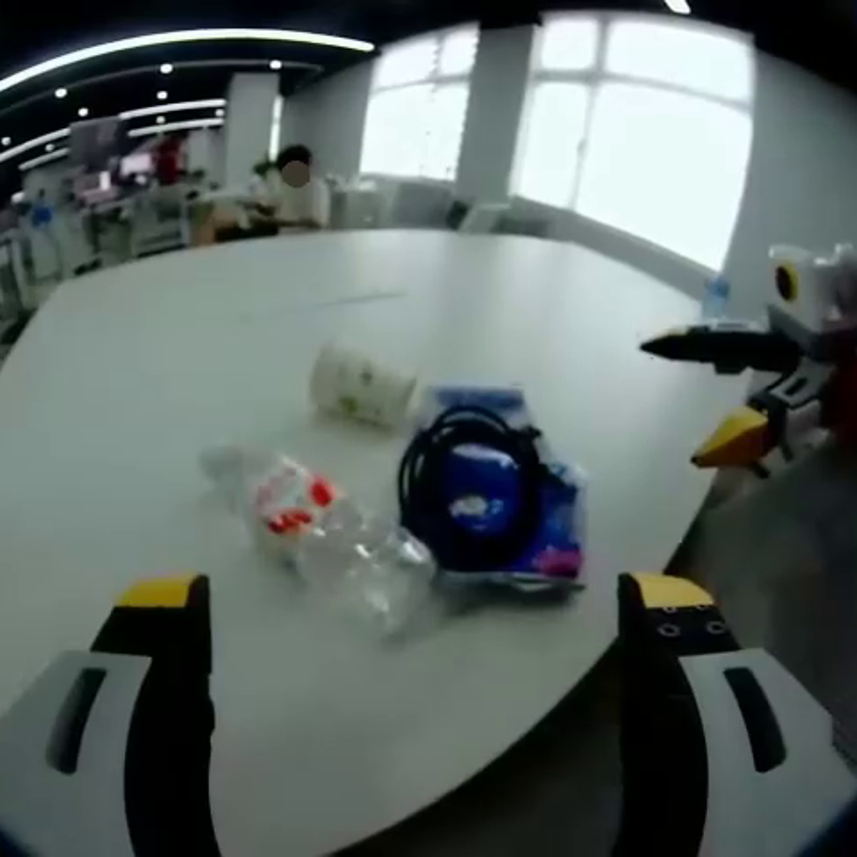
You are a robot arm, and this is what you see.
Operator: Say the depth of the paper cup at (350, 384). In inches, please. Tell me briefly.
Robot: Roughly 12.6 inches from the viewpoint.
Operator: Report the longest visible dimension of the paper cup at (350, 384). In inches, please. Tell me briefly.
Robot: 3.4 inches end to end.
Operator: width of the paper cup at (350, 384), in inches? Tell me briefly.
Robot: I'd estimate 2.1 inches.
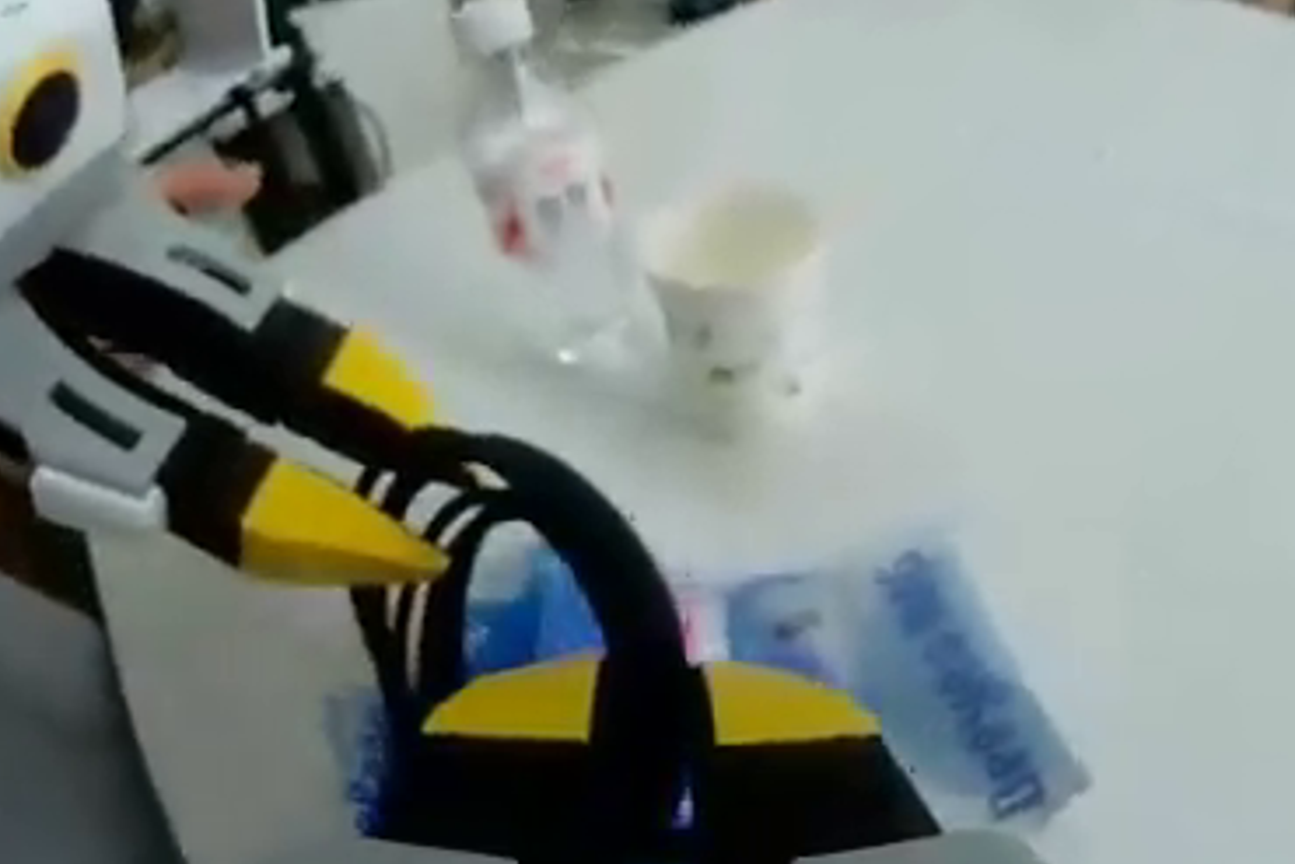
Operator: Say the depth of the cup at (736, 257). In inches, please. Tell me briefly.
Robot: Roughly 11.3 inches from the viewpoint.
Operator: Report the longest visible dimension of the cup at (736, 257). In inches, please. Tell me briefly.
Robot: 3.7 inches end to end.
Operator: width of the cup at (736, 257), in inches? Tell me briefly.
Robot: I'd estimate 2.4 inches.
